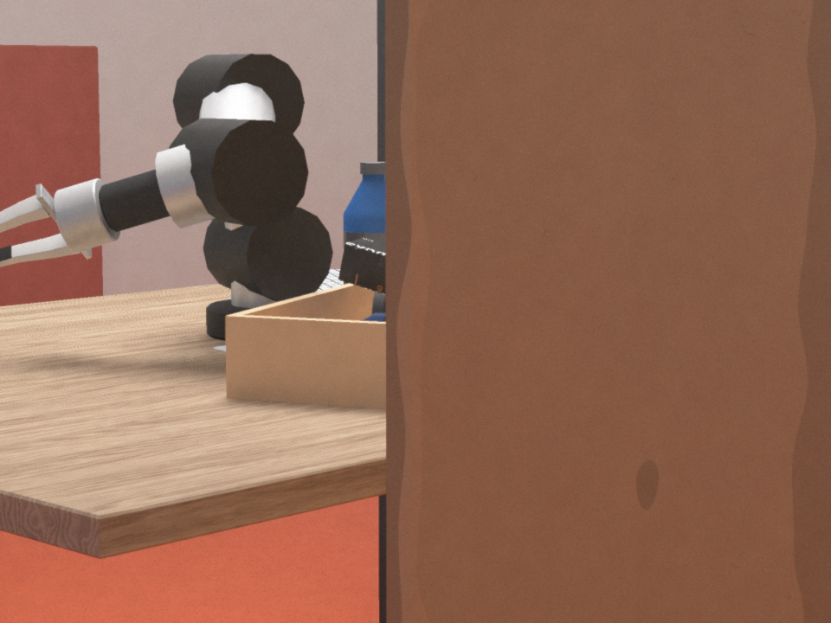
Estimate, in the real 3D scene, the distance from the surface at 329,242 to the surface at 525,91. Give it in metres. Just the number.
1.03
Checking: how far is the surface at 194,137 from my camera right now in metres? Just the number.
1.89
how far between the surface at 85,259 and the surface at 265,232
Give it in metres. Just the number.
2.48
